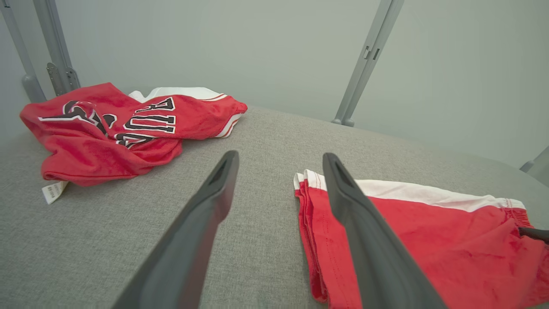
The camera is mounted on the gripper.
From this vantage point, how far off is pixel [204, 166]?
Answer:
about 10.0 inches
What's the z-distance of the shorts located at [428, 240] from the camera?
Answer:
about 8.3 inches
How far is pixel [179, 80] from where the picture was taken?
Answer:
about 26.9 inches
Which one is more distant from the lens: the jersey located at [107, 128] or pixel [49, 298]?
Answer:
the jersey located at [107, 128]
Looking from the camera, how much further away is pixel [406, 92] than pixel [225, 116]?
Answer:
about 16.0 inches
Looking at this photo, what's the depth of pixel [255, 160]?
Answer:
about 11.0 inches
